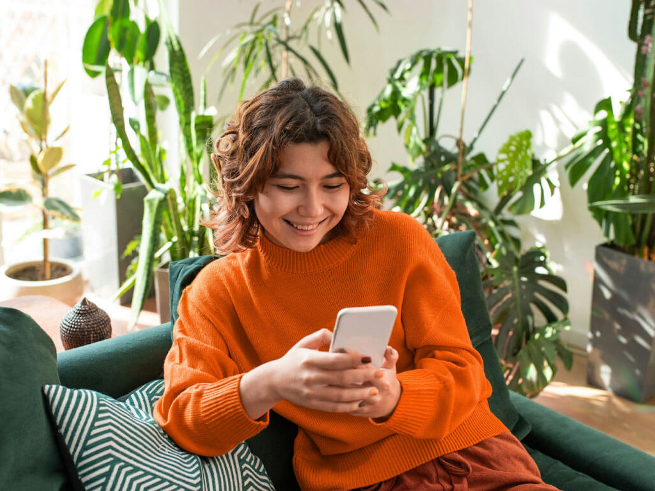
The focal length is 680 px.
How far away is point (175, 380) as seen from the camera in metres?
1.06

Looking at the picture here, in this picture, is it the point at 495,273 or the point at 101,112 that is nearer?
the point at 495,273

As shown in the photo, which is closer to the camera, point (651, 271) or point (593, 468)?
point (593, 468)

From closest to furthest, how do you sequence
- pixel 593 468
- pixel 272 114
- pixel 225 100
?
pixel 272 114 → pixel 593 468 → pixel 225 100

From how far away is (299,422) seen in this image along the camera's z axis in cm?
116

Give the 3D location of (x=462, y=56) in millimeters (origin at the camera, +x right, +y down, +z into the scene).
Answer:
(596, -835, 2993)

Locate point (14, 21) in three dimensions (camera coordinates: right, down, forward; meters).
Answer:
(-1.22, -0.87, 2.66)

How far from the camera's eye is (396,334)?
1.17 meters

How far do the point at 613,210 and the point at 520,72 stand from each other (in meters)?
0.81

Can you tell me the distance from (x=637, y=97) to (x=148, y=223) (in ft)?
5.24

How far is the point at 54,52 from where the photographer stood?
2824 millimetres

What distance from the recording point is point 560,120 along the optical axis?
271cm

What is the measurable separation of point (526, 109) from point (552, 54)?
0.79 feet

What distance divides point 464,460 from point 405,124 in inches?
92.4

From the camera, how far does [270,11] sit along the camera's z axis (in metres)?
2.41

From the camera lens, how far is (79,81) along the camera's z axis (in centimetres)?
290

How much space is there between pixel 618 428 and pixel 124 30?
6.81 feet

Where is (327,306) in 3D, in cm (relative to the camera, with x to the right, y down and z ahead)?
(0, 10, 116)

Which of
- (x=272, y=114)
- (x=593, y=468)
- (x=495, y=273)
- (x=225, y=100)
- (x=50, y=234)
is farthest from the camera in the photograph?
(x=225, y=100)

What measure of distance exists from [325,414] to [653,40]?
1714 millimetres

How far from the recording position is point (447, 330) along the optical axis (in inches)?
45.7

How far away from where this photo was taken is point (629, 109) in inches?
86.4

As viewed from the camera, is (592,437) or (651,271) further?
(651,271)
